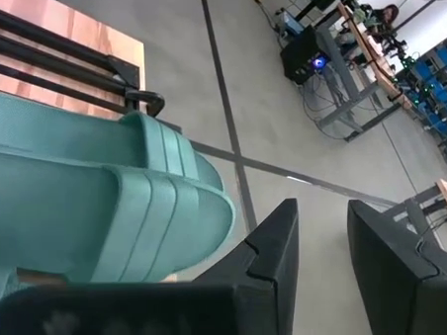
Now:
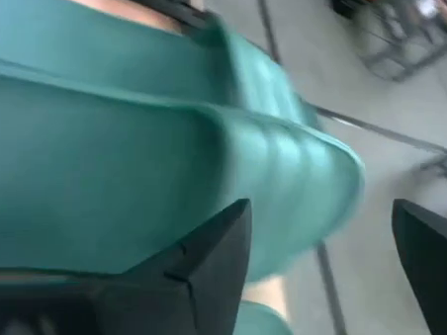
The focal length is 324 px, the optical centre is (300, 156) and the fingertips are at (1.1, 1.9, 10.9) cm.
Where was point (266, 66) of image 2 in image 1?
[174, 140]
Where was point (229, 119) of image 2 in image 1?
[128, 176]
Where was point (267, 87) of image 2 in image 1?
[171, 154]
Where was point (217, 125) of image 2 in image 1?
[117, 178]
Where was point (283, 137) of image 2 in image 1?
[164, 185]
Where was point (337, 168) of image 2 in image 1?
[212, 207]
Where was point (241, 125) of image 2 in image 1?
[133, 178]
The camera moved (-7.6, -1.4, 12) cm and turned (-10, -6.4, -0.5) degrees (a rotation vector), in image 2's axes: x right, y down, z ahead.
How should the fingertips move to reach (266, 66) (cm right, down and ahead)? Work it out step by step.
Match in image 1: (174, 140)
Lens distortion: small
Corrected for the turn = (174, 140) rotated by (10, 6.4, 0.5) degrees = (212, 83)
Parallax in x = 212 − 266 = -54 px
Pixels from centre = 212 − 300 = -88 px
Depth = (focal length × move right − pixels from centre × move ahead) / parallax = (324 × (-7.6) − (-88) × 12) / (-54) = (-2462.4 − (-1056)) / (-54) = -1406.4 / (-54) = 26.0 cm
Right of the camera = (x − centre x) × depth / focal length = (266 − 300) × 26.0 / 324 = -2.7 cm
Down from the camera = (y − centre y) × depth / focal length = (66 − 156) × 26.0 / 324 = -7.2 cm
Offset = (right, down, depth) − fingertips = (-2.7, -7.2, 26.0) − (1.1, 1.9, 10.9) = (-3.8, -9.1, 15.1) cm
Between the fingers? no
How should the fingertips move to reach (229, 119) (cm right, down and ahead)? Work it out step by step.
Match in image 1: (128, 176)
Lens distortion: too large to triangulate
Estimated depth ≈ 14.1 cm
Right of the camera = (x − centre x) × depth / focal length = (229 − 300) × 14.1 / 324 = -3.1 cm
Down from the camera = (y − centre y) × depth / focal length = (119 − 156) × 14.1 / 324 = -1.6 cm
Offset = (right, down, depth) − fingertips = (-3.1, -1.6, 14.1) − (1.1, 1.9, 10.9) = (-4.2, -3.5, 3.2) cm
Between the fingers? no
